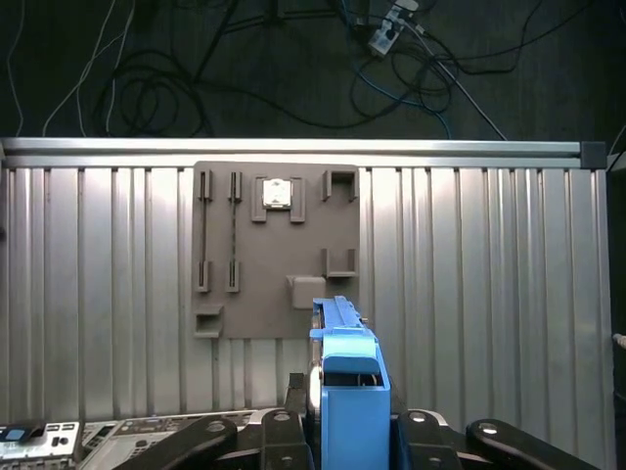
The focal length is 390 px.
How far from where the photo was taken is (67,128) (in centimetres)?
123.0

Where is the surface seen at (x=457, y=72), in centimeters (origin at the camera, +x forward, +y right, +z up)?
(132.7, 49.7, 57.5)

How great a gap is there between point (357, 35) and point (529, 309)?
1.127 m

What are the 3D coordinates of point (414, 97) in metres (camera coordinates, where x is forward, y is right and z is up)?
(1.317, 0.344, 0.485)

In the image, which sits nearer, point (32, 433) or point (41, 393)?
point (32, 433)

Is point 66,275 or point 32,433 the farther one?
point 66,275

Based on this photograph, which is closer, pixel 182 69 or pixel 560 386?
pixel 560 386

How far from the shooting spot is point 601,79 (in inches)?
53.48

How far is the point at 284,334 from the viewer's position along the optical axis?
1.564 feet

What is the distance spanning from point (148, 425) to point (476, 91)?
1375mm

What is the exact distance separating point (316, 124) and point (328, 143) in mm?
843

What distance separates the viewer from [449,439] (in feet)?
0.346

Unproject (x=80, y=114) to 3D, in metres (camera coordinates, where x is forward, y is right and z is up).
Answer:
(1.234, -0.748, 0.404)

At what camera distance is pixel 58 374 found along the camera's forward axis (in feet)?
1.502

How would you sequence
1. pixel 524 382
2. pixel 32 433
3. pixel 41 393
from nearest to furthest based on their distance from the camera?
pixel 32 433
pixel 41 393
pixel 524 382

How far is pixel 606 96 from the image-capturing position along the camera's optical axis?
135.8 cm

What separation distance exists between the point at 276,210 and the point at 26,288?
31.2cm

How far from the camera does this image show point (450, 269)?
1.646ft

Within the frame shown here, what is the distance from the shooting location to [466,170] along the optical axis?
0.507 metres

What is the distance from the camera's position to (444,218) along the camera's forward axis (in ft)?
1.652

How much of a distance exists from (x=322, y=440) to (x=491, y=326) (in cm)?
45.7

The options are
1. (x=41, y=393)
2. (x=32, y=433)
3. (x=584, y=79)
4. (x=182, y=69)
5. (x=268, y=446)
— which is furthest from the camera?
(x=584, y=79)

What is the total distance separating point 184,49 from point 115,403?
116.5 cm
